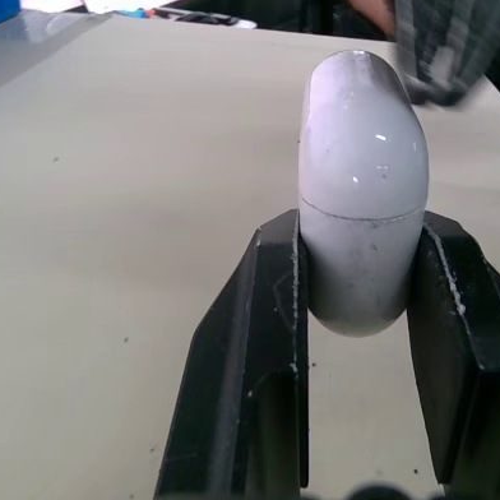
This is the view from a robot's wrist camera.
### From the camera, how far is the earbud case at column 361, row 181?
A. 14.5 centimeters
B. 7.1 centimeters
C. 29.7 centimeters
B.

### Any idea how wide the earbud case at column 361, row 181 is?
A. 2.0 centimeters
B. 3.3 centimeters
A.

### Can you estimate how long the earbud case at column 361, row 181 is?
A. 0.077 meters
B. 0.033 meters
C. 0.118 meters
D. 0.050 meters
D.

